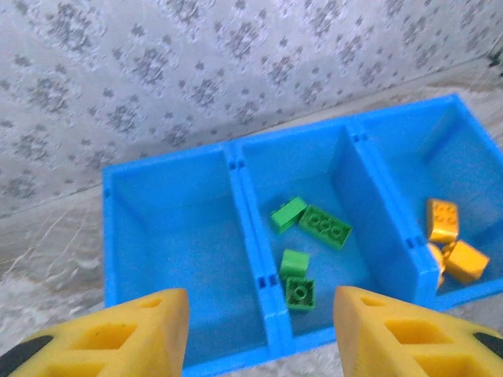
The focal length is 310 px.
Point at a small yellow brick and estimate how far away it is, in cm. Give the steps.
Pixel: (442, 212)
Endpoints: (442, 201), (442, 242)
Size in the image = 242 − 201 = 41 px
True size ≈ 5.7 cm
Depth = focal length × true size ÷ size in the image = 310 × 5.7 ÷ 41 = 43.1 cm
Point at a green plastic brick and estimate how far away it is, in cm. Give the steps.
Pixel: (317, 221)
Endpoints: (303, 214), (346, 239)
Size in the image = √((346 − 303)² + (239 − 214)²) = 50 px
True size ≈ 6.4 cm
Depth = focal length × true size ÷ size in the image = 310 × 6.4 ÷ 50 = 39.7 cm
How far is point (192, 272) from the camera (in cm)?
40.5
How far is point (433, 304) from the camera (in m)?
0.328
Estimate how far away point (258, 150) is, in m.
0.381
